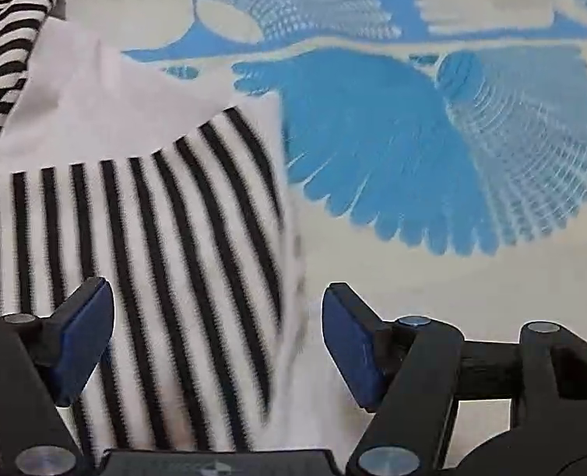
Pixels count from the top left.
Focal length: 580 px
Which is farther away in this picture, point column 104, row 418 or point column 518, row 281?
Point column 518, row 281.

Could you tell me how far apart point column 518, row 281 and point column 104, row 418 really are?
About 21.1cm.

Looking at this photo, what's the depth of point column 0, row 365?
About 7.7cm.

